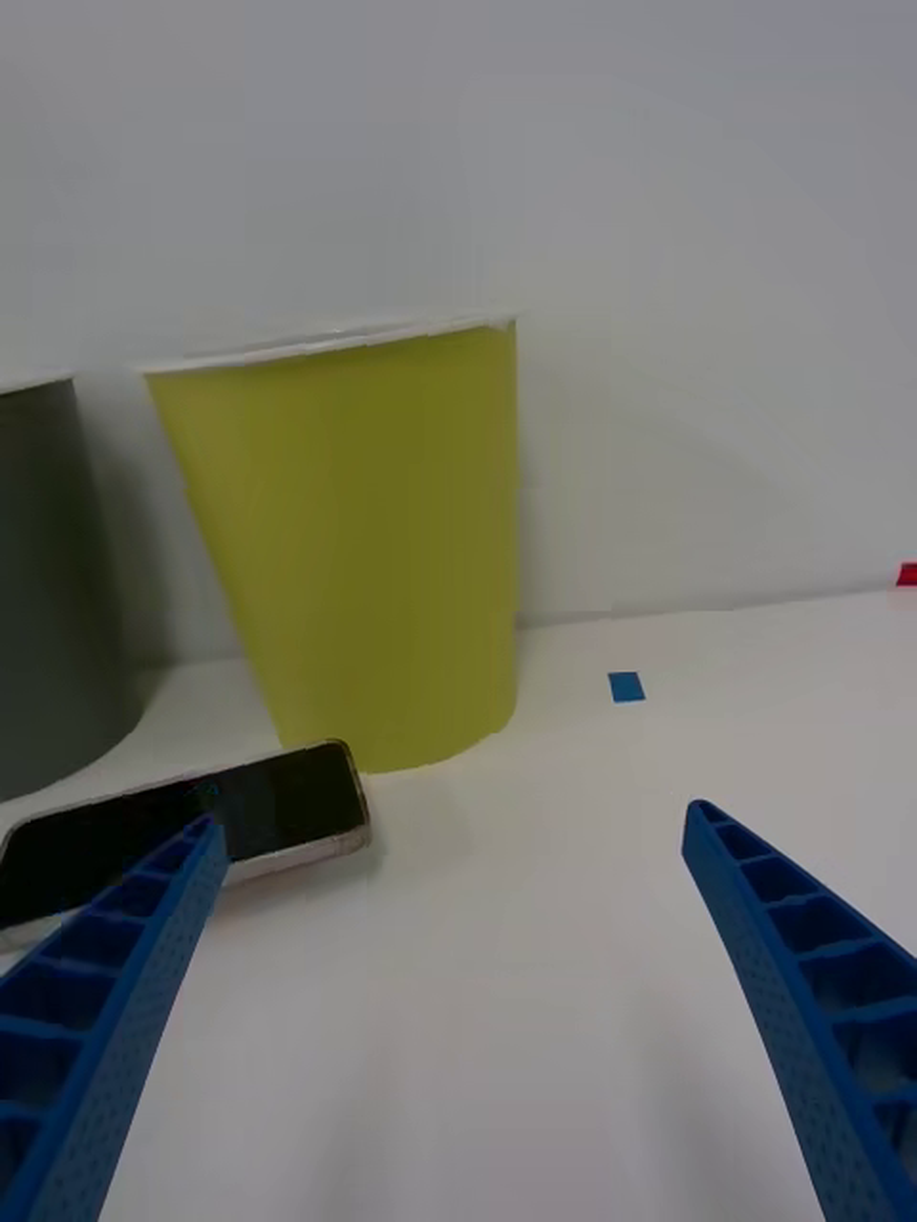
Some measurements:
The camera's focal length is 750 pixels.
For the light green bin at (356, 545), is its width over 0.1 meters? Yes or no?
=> yes
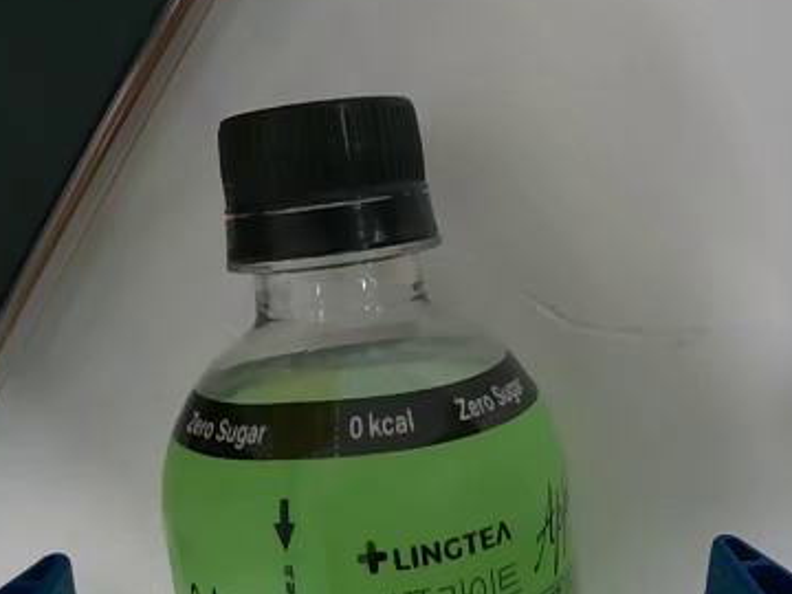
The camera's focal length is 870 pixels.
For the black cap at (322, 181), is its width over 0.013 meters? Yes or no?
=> yes
